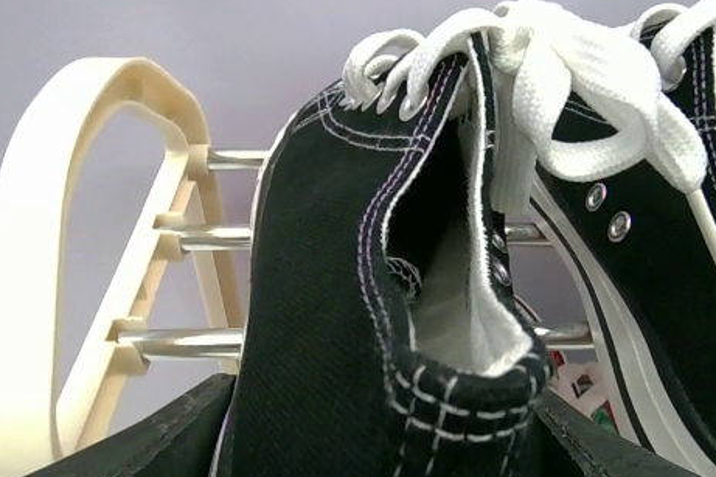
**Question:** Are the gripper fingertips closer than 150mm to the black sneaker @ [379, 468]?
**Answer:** yes

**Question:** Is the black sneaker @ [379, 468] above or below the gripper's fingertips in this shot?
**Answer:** below

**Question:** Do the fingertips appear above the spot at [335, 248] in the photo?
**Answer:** no

